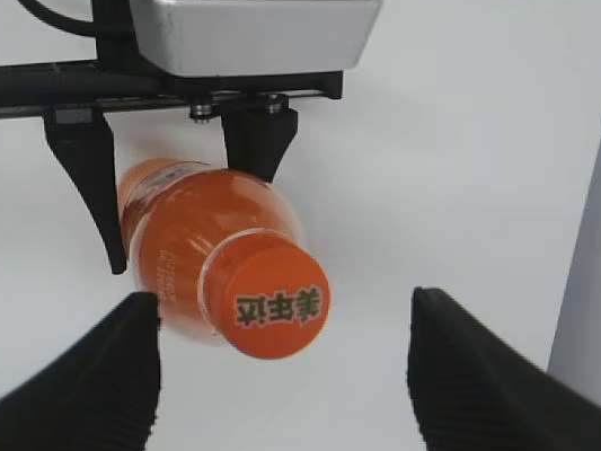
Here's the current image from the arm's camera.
1. Estimate the camera's range to the cap at <267, 298>.
1) 134 millimeters
2) 64 millimeters
1)
2. Roughly how far is point <176, 197> from the cap at <267, 298> in the actual scene?
1) 62 millimeters
2) 109 millimeters
1)
3. How far is point <81, 302> from me, looking through this camera?
1) 50 millimeters
2) 180 millimeters
3) 342 millimeters
4) 95 millimeters
3)
